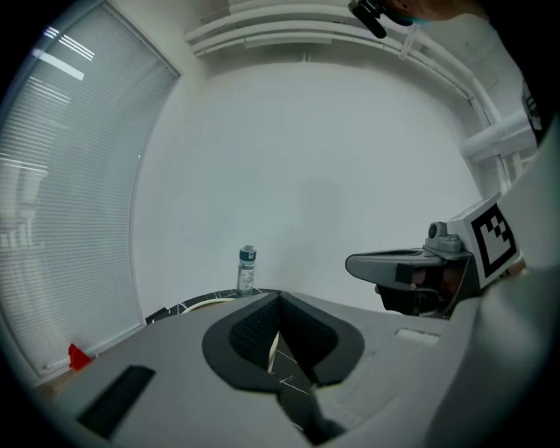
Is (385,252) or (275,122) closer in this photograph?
(385,252)

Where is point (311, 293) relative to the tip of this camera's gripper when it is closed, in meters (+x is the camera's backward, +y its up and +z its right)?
(-0.631, -0.367, 0.182)

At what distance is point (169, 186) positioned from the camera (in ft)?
2.98

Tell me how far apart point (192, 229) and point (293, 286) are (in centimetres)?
81.2

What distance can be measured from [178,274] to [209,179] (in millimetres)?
791

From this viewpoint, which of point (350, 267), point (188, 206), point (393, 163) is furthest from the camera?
point (188, 206)

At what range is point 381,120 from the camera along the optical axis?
67.7 cm

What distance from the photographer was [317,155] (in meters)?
0.75

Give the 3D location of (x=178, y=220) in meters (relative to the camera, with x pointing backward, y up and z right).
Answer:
(-0.889, 0.037, -0.800)

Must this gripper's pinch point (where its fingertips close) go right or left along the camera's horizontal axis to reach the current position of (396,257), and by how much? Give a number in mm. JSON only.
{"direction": "right", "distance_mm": 108}

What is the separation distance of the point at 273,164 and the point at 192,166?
0.66 m

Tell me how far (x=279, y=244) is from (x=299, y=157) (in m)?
0.55

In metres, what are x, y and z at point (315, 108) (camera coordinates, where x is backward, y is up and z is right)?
(-0.754, 0.845, 0.256)

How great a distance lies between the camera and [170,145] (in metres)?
0.89

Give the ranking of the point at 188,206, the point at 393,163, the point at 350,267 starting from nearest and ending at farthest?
the point at 350,267 < the point at 393,163 < the point at 188,206

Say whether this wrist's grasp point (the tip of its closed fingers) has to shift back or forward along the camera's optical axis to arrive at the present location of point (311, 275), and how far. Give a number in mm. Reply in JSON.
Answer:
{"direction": "forward", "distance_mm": 635}

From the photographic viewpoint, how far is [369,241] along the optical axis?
0.70 meters

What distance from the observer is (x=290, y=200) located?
2.540 ft

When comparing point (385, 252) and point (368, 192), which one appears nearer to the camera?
point (385, 252)

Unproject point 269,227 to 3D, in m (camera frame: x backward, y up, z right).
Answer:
(-0.789, -0.014, -0.065)

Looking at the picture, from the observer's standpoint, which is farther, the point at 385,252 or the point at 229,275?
the point at 229,275

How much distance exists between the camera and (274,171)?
0.79 meters

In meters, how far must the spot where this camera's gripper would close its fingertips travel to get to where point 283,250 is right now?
0.67

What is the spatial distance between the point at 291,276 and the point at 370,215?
23.69 inches

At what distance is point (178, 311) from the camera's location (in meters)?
0.36

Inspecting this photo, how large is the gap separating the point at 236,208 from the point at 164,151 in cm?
95.0

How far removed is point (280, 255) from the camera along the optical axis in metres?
0.78
